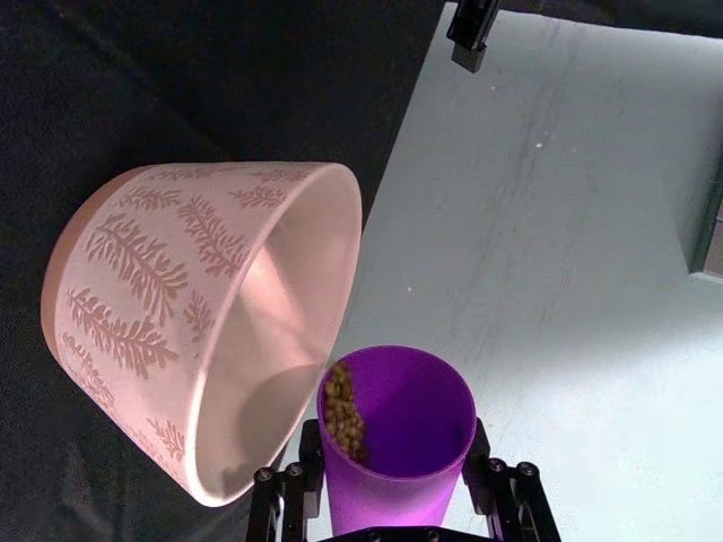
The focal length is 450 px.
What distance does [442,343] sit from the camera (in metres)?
0.780

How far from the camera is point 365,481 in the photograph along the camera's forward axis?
13.3 centimetres

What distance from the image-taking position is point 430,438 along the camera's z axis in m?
0.166

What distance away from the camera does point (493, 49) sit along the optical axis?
83.3 cm

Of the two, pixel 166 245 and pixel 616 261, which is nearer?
pixel 166 245

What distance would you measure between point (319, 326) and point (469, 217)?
24.33 inches

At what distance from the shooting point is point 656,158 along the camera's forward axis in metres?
0.754

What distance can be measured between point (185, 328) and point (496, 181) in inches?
30.09

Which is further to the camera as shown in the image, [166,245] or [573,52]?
[573,52]

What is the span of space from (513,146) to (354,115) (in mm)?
513

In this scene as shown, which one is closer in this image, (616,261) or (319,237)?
(319,237)

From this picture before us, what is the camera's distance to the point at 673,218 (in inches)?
29.01

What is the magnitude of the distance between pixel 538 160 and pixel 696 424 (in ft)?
1.624

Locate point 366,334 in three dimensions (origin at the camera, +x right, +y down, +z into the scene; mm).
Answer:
(11, 114, 809)

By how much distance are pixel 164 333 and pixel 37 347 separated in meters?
0.070

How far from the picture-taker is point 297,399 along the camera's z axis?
0.220m

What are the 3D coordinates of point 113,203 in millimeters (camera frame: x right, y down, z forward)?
(-80, -22, 144)

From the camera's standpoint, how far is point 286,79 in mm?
256

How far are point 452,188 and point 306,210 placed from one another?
651 mm

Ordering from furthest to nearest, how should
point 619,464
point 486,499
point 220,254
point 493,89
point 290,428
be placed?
point 493,89, point 619,464, point 290,428, point 486,499, point 220,254

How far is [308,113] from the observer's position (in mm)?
299

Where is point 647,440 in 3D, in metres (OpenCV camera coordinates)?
(0.457, 0.270, 0.701)

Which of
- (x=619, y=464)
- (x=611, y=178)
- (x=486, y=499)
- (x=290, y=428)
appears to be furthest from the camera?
(x=611, y=178)
